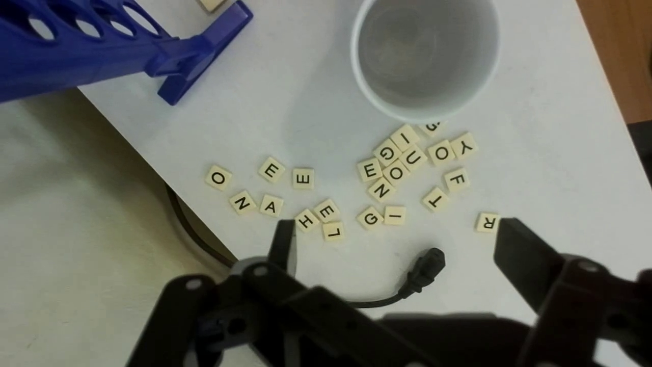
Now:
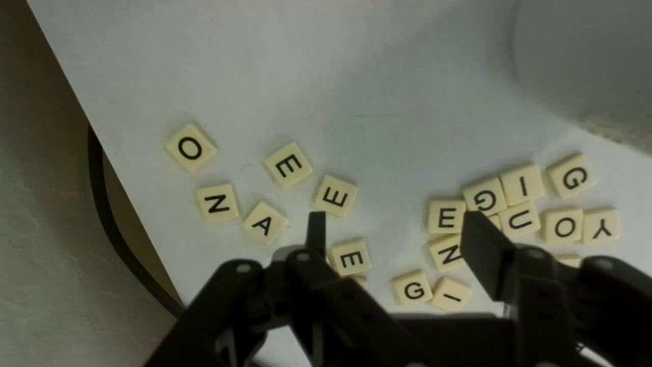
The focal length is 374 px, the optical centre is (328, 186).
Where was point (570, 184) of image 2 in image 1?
[432, 128]
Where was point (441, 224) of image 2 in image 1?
[368, 175]
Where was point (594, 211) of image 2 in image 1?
[455, 138]
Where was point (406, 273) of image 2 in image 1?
[363, 210]
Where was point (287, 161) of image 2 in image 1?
[270, 168]
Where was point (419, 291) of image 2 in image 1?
[374, 218]
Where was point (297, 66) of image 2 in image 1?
[256, 116]
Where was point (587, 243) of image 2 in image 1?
[459, 158]
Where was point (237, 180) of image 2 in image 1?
[248, 187]
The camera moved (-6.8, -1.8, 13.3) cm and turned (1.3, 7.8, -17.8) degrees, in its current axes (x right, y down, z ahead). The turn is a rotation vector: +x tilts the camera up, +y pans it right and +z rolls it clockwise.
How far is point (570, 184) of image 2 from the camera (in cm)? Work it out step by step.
Same point in image 1: (432, 128)
Lens distortion: small
With the camera's turn undone = (432, 128) rotated by (-1.3, -7.8, 17.8) degrees = (390, 164)
Parallax in x = 390 − 570 = -180 px
Pixels from centre = 390 − 328 = 62 px
Depth = (focal length × move right − pixels from centre × move ahead) ÷ parallax = (374 × (-6.8) − 62 × 13.3) ÷ (-180) = (-2543.2 − 824.6) ÷ (-180) = -3367.8 ÷ (-180) = 18.7 cm
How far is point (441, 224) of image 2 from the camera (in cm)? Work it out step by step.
Same point in image 1: (368, 175)
Lens distortion: small
With the camera's turn undone = (368, 175) rotated by (-1.3, -7.8, 17.8) degrees = (318, 188)
Parallax in x = 318 − 441 = -123 px
Pixels from centre = 318 − 328 = -10 px
Depth = (focal length × move right − pixels from centre × move ahead) ÷ parallax = (374 × (-6.8) − (-10) × 13.3) ÷ (-123) = (-2543.2 − (-133)) ÷ (-123) = -2410.2 ÷ (-123) = 19.6 cm
